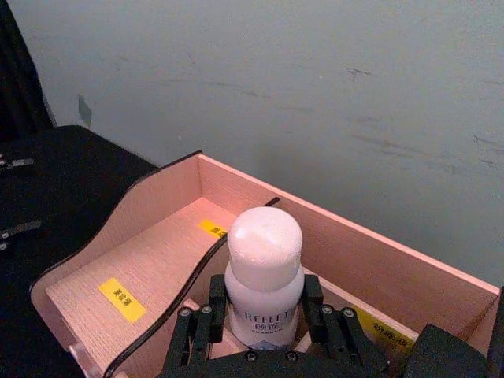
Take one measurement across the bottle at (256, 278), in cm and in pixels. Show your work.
Physical size ~ 3.7 cm
Opposite edges: (224, 278), (303, 278)
Apparent size = 303 - 224 = 79 px
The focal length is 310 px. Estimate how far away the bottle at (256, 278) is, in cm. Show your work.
Distance from the camera = focal length * physical size / apparent size = 310 * 3.7 / 79 = 14.5 cm
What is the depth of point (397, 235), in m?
0.323
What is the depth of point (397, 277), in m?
0.222
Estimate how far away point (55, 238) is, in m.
0.418
